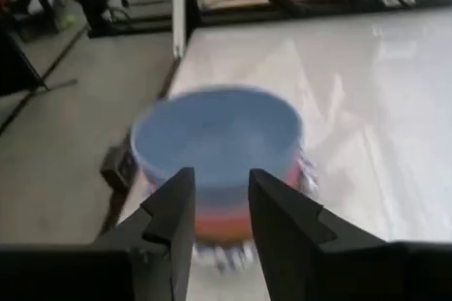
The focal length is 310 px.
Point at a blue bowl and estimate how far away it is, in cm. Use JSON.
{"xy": [224, 131], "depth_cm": 31.1}
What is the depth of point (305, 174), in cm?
32.0
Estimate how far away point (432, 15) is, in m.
0.543
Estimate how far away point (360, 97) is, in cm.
45.9
